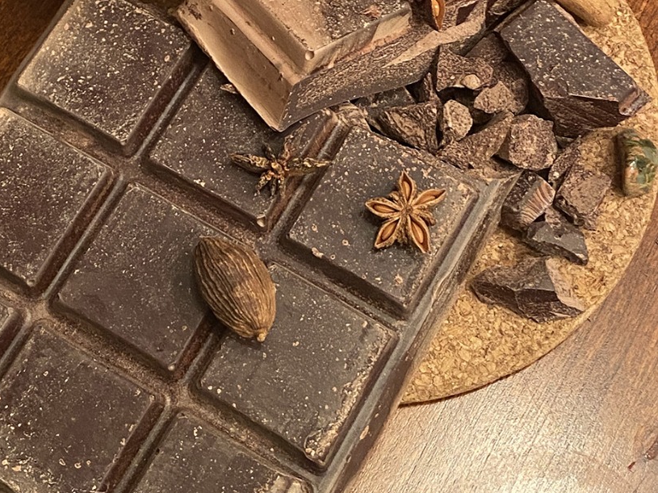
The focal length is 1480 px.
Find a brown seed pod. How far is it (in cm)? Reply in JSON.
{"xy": [235, 286], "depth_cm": 48.8}
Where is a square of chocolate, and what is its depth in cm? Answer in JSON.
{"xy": [57, 428], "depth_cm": 49.6}
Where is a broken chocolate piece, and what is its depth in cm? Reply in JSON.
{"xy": [569, 71], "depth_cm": 56.2}
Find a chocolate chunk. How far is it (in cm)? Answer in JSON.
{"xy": [111, 67], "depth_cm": 53.5}
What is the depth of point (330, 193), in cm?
52.0
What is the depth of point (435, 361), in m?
0.559
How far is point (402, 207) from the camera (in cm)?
50.9
